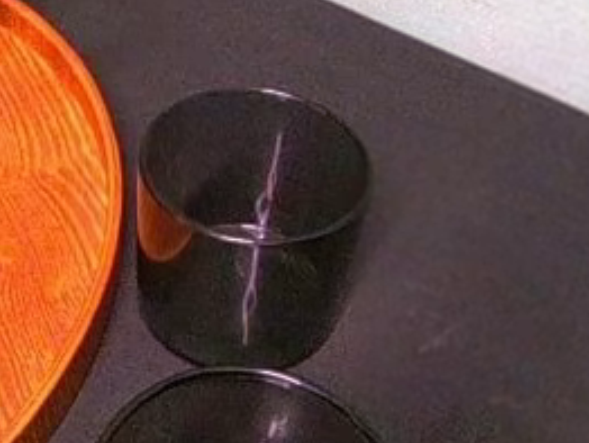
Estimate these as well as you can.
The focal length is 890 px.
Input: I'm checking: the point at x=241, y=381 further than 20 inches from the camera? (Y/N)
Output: N
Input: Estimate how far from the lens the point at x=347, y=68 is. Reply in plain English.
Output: I'd say 15.1 inches.
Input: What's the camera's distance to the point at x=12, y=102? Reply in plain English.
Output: Looks like 13.1 inches.
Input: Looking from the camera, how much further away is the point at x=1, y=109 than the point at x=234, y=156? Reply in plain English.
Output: Estimated 1.9 inches.
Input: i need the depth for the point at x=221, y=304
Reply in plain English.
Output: Somewhere near 9.5 inches.
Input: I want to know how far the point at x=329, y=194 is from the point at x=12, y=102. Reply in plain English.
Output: It comes to 5.4 inches.
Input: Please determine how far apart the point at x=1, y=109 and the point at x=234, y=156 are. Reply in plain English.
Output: Estimated: 4.2 inches.
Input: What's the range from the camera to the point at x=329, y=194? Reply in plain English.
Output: Estimated at 10.8 inches.
